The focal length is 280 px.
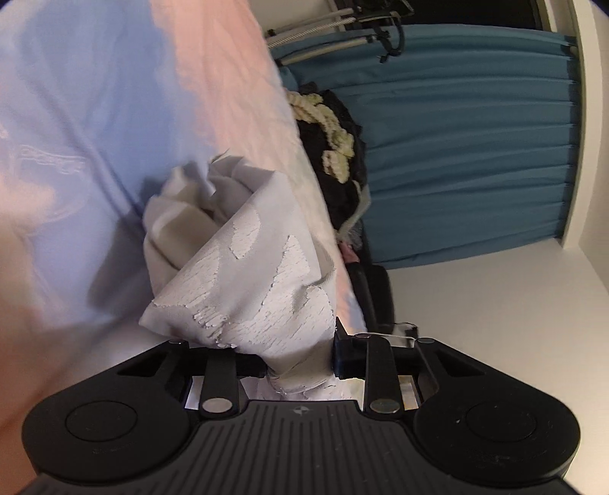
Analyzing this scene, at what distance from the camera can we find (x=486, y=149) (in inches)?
55.34

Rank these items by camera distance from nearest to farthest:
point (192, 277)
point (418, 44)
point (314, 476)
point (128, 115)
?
point (314, 476), point (192, 277), point (128, 115), point (418, 44)

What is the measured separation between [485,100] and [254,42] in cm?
150.1

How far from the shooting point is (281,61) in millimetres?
1014

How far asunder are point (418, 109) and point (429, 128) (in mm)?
134

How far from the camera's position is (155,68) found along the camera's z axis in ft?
0.605

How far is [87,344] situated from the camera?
0.364 ft

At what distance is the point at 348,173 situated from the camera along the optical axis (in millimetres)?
1312

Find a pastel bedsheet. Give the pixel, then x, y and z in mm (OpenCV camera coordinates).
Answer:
(95, 114), at (-130, -89, 129)

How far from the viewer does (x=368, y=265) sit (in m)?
2.051

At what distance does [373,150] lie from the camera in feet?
5.175

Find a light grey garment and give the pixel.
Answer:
(243,274)

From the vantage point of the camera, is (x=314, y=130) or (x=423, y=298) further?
(x=423, y=298)

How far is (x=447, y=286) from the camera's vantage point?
6.053ft

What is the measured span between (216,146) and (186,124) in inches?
2.08

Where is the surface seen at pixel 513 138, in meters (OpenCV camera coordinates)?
(1.334, -0.727, 1.303)

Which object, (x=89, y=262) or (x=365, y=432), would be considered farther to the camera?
(x=89, y=262)

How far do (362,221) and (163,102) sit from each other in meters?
1.805

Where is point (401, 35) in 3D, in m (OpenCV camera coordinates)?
(0.414, -0.902, 0.860)

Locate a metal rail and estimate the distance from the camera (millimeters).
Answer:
(311, 28), 890 millimeters
